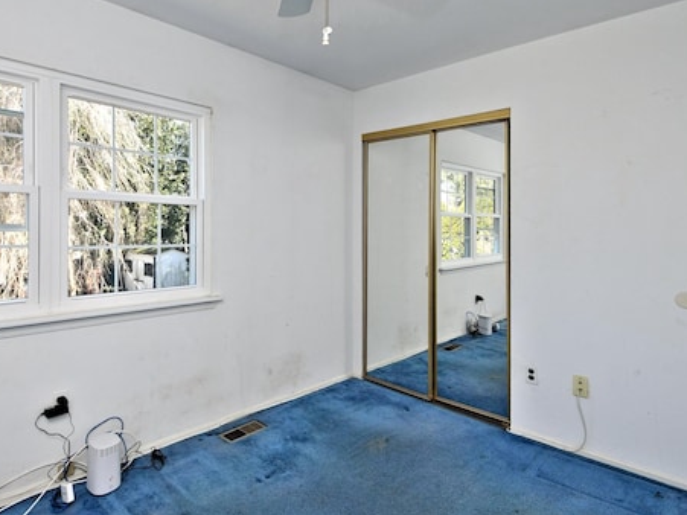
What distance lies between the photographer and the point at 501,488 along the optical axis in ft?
8.08

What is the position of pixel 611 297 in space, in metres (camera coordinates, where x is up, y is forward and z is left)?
(-0.23, 2.77, -1.55)

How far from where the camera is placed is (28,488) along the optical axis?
208 cm

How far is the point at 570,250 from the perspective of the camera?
289cm

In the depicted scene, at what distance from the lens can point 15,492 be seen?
2.04 m

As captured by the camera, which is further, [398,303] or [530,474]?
[398,303]

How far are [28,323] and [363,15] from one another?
2476mm

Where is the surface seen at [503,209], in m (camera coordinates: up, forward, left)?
(0.35, 3.21, -1.10)

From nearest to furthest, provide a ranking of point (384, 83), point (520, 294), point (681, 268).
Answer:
point (681, 268) → point (520, 294) → point (384, 83)

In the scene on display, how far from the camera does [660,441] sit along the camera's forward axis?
105 inches

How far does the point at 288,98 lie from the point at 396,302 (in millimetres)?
1934

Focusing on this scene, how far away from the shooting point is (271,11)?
2413 mm

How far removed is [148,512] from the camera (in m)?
2.05

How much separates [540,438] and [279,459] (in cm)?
168

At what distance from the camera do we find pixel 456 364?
11.6 ft

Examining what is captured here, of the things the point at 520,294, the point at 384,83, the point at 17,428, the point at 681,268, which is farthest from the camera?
the point at 384,83

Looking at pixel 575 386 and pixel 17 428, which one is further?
pixel 575 386

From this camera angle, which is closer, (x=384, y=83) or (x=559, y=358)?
(x=559, y=358)

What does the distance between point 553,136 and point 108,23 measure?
2770mm

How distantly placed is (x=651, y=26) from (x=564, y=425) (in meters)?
2.38

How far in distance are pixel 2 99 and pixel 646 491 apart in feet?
12.8

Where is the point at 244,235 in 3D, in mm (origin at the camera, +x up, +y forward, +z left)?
(163, 3058, 724)

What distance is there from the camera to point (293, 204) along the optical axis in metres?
3.41
